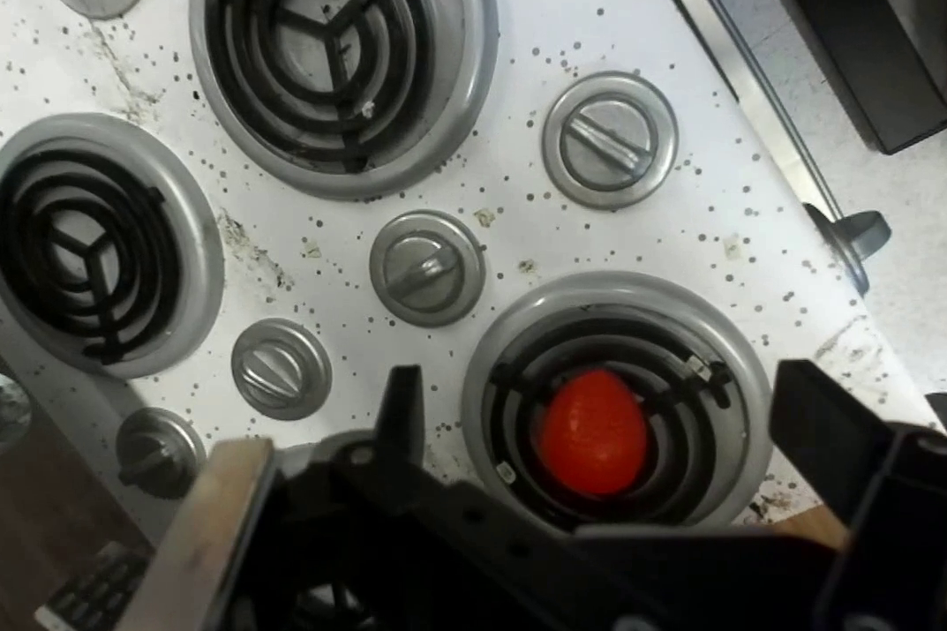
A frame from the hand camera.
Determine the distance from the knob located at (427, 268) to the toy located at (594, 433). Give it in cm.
~10.0 cm
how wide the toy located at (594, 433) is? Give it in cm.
~4.8 cm
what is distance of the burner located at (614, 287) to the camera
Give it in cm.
~27.3 cm
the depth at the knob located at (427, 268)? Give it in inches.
~11.1 in
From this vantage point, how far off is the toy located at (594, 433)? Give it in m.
~0.261 m
